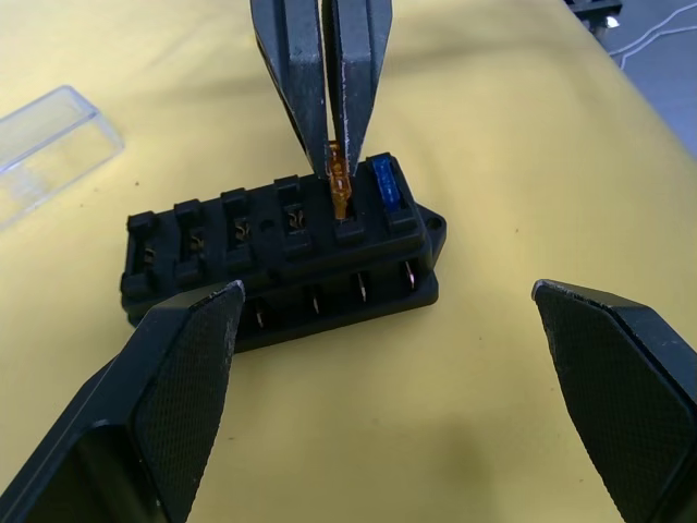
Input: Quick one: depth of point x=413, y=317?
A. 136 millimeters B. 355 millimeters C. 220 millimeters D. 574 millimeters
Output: A
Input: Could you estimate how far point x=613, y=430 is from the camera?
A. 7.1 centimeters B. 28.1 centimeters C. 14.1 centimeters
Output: A
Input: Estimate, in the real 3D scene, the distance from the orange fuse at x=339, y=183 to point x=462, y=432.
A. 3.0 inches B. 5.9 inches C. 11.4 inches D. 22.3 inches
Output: A
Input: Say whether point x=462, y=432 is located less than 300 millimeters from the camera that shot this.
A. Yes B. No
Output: A
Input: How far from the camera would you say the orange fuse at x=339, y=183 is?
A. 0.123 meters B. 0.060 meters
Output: A
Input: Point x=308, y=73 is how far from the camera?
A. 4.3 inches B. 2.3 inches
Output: A
